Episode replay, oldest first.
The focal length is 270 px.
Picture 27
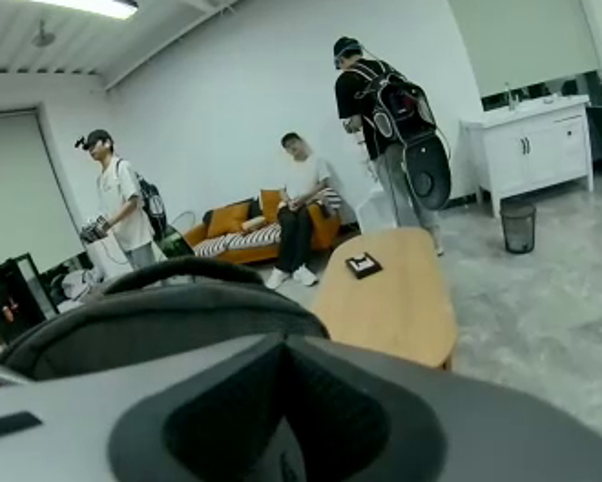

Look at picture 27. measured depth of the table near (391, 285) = 96 cm
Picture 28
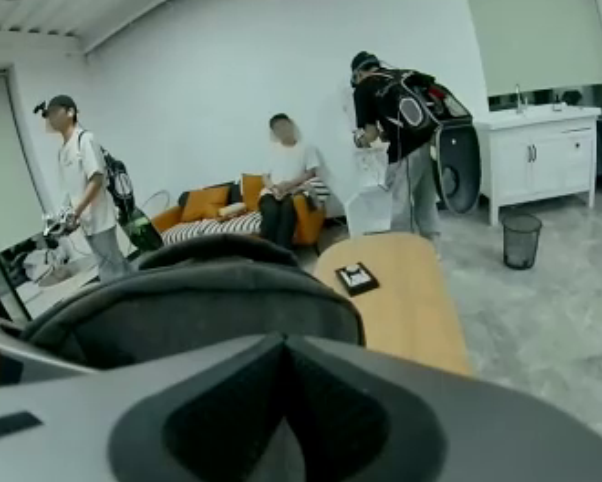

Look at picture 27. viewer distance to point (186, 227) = 313 cm
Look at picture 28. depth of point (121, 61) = 222 cm
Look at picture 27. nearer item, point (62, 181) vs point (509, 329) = point (509, 329)
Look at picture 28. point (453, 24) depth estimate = 160 cm
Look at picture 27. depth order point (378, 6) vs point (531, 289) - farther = point (378, 6)
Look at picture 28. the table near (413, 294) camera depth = 82 cm
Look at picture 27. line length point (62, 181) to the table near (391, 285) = 319 cm
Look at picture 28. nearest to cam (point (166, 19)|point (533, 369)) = point (533, 369)
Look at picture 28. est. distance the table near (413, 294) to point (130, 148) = 309 cm
